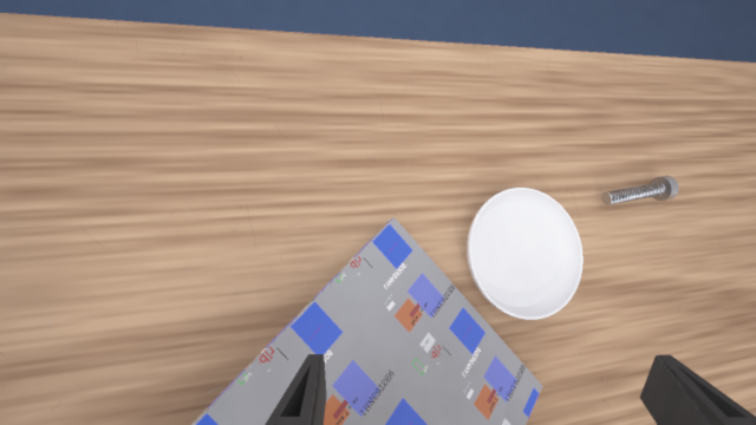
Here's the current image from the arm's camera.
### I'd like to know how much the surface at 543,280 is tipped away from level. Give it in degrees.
0

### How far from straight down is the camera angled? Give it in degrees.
20

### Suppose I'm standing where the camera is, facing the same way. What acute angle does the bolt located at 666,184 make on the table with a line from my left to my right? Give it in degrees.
12

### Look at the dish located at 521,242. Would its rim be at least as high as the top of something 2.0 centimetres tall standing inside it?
Nope.

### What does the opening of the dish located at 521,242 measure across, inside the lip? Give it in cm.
6.7

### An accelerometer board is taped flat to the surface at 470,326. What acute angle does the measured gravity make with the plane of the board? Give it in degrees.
73

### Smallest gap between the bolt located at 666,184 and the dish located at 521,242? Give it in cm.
3.3

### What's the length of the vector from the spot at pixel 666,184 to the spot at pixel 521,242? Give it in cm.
10.6

